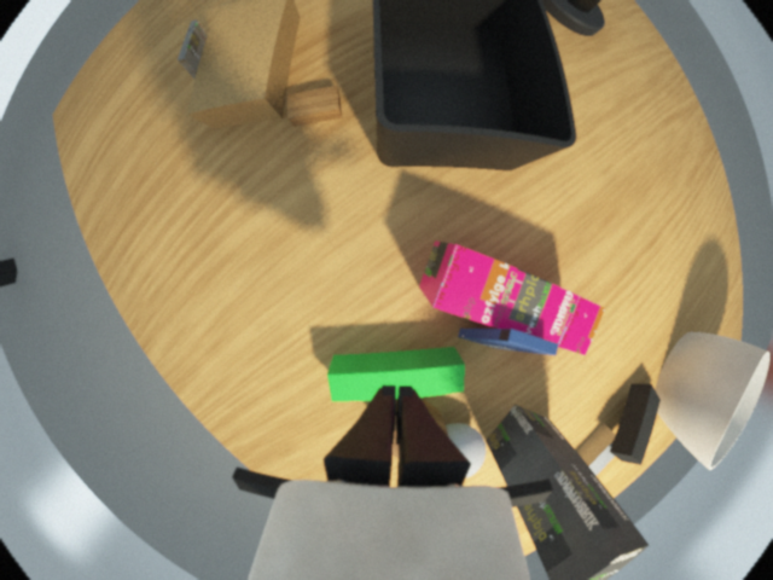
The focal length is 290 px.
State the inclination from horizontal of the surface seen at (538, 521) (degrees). 90°.
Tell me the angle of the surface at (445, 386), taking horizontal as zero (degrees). 0°.
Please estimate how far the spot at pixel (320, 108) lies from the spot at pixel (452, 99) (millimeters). 107 millimeters.
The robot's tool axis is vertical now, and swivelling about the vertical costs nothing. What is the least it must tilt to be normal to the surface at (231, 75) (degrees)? 0°.
